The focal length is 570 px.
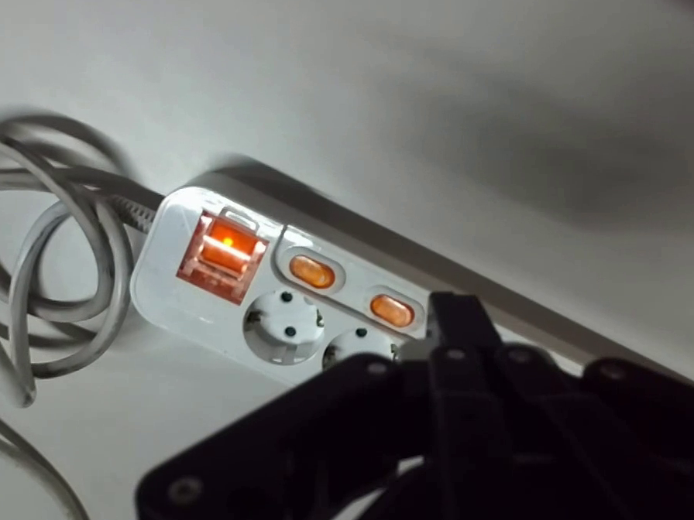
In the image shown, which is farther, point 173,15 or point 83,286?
point 83,286

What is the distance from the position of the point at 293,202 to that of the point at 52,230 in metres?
0.130

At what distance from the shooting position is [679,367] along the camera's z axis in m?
0.310

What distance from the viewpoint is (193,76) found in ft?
0.908

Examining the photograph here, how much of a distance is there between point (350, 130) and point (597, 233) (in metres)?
0.137

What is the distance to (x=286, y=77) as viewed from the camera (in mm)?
275

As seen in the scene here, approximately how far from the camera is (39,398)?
33.6 centimetres

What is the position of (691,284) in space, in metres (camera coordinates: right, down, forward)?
(0.181, 0.013, 0.296)

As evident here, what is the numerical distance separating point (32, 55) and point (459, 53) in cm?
20.5

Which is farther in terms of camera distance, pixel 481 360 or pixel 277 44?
pixel 277 44

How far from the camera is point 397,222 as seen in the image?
29.3cm

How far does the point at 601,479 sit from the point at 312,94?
9.09 inches

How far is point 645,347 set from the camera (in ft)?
1.009

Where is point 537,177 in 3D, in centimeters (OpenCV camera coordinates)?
(9.5, -4.1, 28.3)

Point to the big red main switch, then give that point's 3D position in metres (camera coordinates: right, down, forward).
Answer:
(225,247), at (-0.056, -0.006, 0.262)

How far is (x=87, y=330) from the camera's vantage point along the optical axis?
320 mm

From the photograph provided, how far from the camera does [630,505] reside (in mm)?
75

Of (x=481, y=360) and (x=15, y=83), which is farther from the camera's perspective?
(x=15, y=83)
